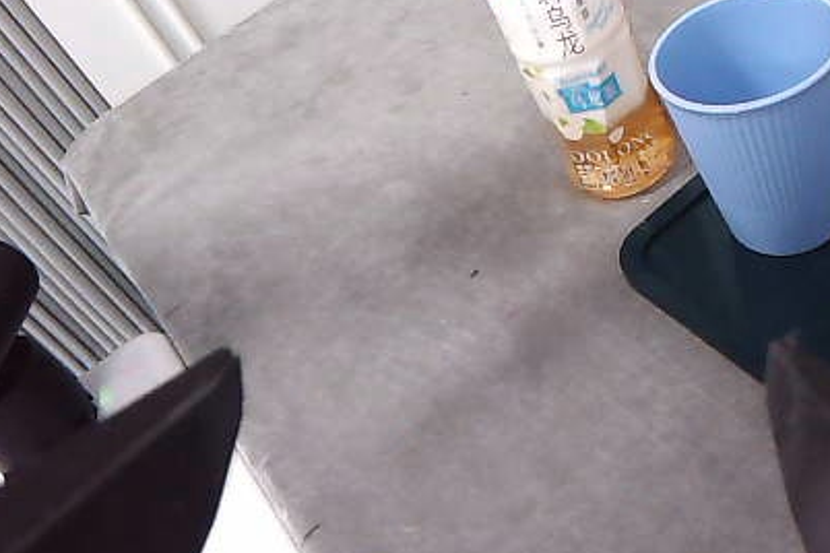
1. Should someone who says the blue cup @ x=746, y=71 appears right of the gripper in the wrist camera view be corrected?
no
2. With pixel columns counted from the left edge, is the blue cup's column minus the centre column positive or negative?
positive
